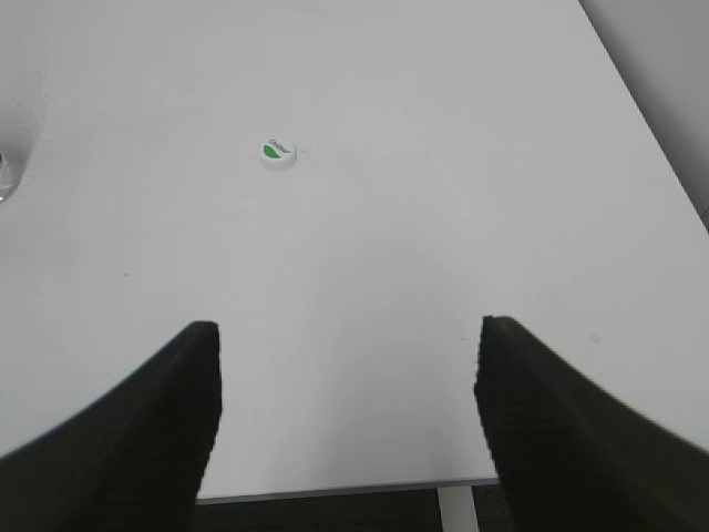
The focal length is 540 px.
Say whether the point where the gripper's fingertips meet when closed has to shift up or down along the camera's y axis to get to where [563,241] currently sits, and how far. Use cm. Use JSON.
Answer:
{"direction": "up", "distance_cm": 2.9}

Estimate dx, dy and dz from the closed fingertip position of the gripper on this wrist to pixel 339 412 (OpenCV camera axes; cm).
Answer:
(-1.0, 8.0, 22.3)

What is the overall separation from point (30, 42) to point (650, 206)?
2.035 ft

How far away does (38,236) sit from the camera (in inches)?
16.76

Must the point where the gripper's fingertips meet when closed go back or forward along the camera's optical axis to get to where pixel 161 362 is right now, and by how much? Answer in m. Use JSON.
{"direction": "back", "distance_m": 0.024}

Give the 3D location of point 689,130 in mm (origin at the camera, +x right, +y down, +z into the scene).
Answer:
(309, -107, 509)

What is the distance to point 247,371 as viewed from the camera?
0.361 metres

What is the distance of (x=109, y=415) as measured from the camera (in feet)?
0.267

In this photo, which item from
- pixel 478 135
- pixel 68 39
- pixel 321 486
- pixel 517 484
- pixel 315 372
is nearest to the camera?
pixel 517 484

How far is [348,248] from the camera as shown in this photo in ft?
1.377

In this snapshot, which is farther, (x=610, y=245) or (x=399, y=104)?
(x=399, y=104)

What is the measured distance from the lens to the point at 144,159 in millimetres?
475

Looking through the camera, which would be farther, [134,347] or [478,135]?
[478,135]

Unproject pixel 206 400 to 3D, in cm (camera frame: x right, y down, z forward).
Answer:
(-3.0, 3.1, 10.8)

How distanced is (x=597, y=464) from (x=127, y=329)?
0.364 meters

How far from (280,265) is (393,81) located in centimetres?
23.8

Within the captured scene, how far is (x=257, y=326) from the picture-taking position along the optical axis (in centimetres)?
38.1

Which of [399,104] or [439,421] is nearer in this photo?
[439,421]

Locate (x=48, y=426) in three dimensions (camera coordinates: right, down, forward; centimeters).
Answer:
(-19.1, 11.2, 34.0)

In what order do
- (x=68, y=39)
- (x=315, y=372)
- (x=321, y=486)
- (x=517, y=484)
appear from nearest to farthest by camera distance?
(x=517, y=484) → (x=321, y=486) → (x=315, y=372) → (x=68, y=39)

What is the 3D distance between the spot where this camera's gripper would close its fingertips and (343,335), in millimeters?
258

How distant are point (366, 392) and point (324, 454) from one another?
0.046 m

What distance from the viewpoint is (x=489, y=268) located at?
1.341ft

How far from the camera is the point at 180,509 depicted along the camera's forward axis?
3.76 inches

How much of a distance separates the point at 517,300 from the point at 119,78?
0.431 m

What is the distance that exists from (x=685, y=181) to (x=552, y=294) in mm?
230

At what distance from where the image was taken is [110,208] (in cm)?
44.2
